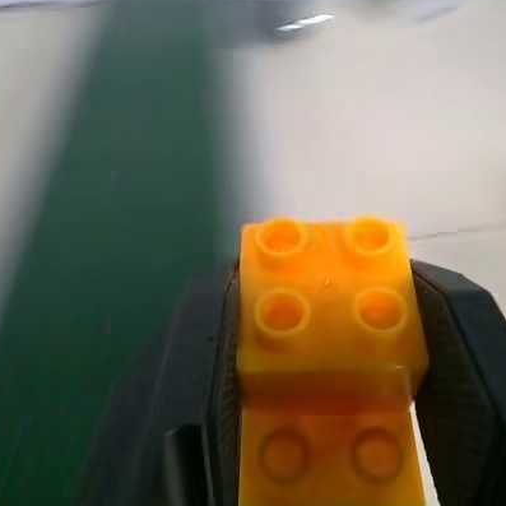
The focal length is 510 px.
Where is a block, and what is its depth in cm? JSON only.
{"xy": [329, 337], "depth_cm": 8.0}
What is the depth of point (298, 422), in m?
0.084
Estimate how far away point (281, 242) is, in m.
0.094
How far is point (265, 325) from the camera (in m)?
0.081
